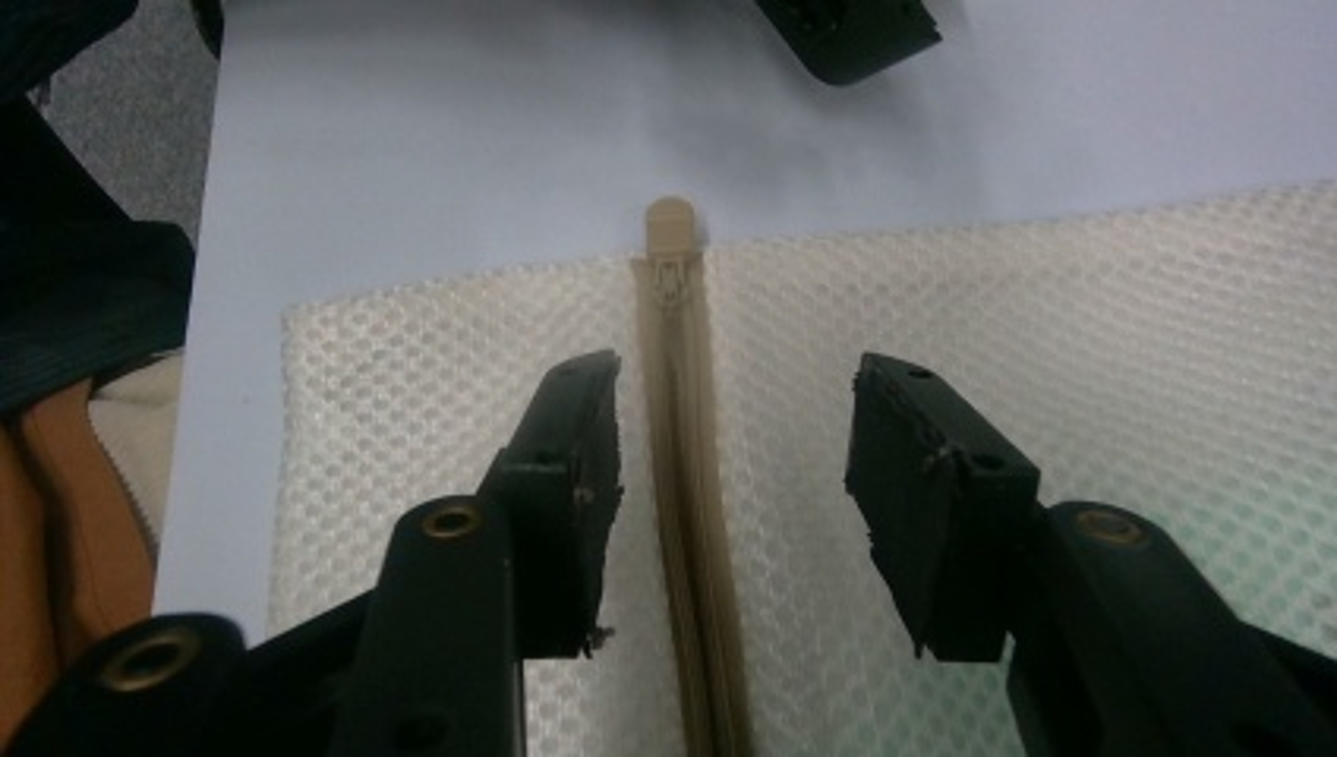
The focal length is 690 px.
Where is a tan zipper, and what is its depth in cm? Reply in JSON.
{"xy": [676, 339], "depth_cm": 14.3}
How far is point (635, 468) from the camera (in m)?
0.136
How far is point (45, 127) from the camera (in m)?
0.298
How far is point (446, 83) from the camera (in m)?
0.172
